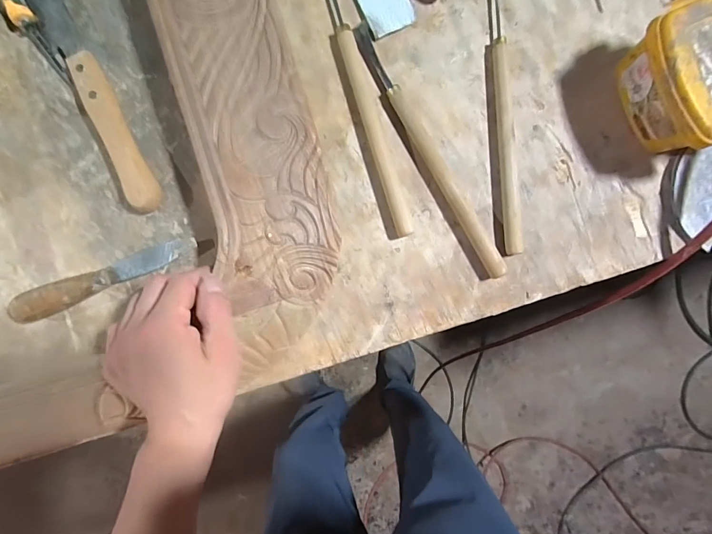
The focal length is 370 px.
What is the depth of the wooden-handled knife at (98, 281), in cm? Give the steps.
Edges: (7, 315), (196, 245)
True size across the line of sight ~ 17.9 cm
Size in pixels = sqrt((196 - 7)**2 + (315 - 245)**2) = 202 px
Distance = focal length * true size / size in pixels = 370 * 17.9 / 202 = 32.8 cm
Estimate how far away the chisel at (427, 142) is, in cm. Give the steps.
Edges: (356, 28), (501, 277)
True size across the line of sight ~ 25.4 cm
Size in pixels = sqrt((501 - 356)**2 + (277 - 28)**2) = 288 px
Distance = focal length * true size / size in pixels = 370 * 25.4 / 288 = 32.6 cm
